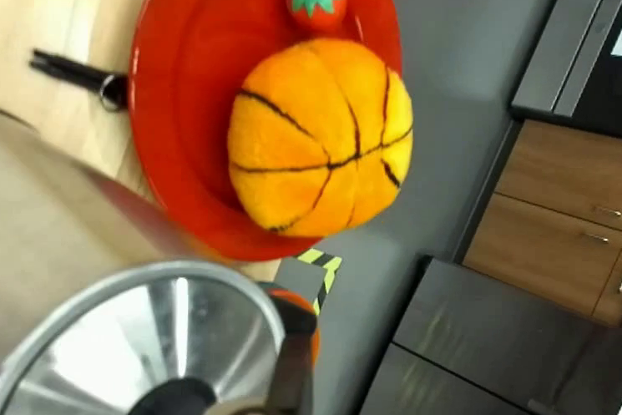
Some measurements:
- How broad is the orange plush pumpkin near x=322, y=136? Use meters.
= 0.133
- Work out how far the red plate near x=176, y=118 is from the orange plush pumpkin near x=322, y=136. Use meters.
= 0.100
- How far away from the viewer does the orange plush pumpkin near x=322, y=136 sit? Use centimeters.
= 39.8
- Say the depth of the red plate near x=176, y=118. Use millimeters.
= 409
